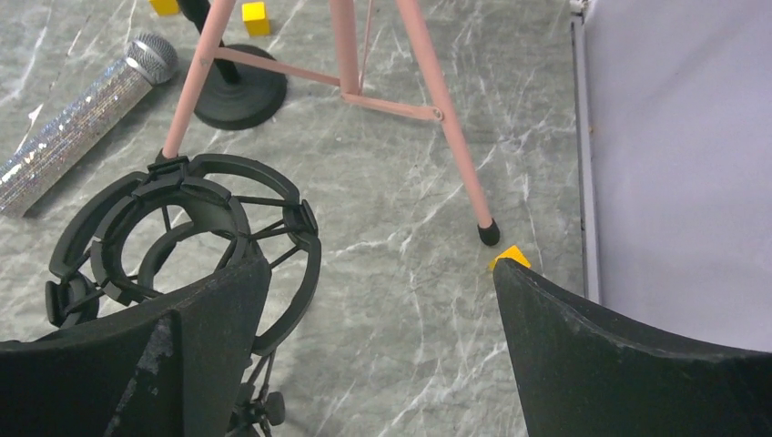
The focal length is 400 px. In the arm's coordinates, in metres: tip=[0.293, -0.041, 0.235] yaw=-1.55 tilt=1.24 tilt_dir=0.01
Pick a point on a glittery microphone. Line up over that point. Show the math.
Glittery microphone: at (52, 150)
Going straight down, the gripper lands at: (380, 326)
Offset right in the picture: about -0.321 m
Offset up in the picture: about 0.158 m
Picture right, in the arm's axes = (cos(yaw), sin(yaw)) = (cos(-1.55), sin(-1.55)) = (0.021, -1.000)
Picture up, in the arm's axes = (-sin(yaw), cos(yaw)) = (1.000, 0.021)
Move = offset right * picture right + offset up * picture up = -0.321 * (0.021, -1.000) + 0.158 * (1.000, 0.021) = (0.151, 0.324) m
New position = tip + move = (0.293, -0.041) + (0.151, 0.324) = (0.444, 0.283) m
Length of the move = sqrt(0.151^2 + 0.324^2) = 0.357 m
Already lined up (within 0.02 m)? 0.357 >= 0.02, so no
